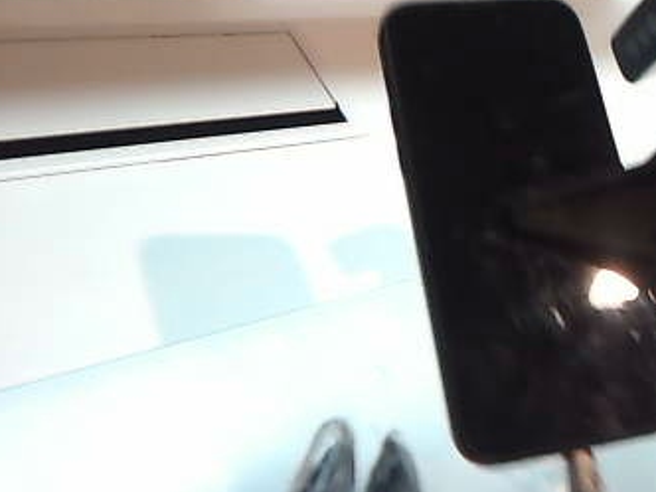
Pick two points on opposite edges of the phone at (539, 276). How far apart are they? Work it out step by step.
Real size ≈ 15.9 cm
Edges: (484, 1), (573, 446)
Size in the image = √((573 − 484)² + (446 − 1)²) = 454 px
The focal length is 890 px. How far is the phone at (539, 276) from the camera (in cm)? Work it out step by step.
Depth = focal length × real size ÷ size in the image = 890 × 15.9 ÷ 454 = 31.2 cm
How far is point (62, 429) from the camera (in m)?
0.354
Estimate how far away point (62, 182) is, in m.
0.467
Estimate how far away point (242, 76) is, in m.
0.588
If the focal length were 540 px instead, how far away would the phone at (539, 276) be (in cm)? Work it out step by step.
Depth = focal length × real size ÷ size in the image = 540 × 15.9 ÷ 454 = 18.9 cm
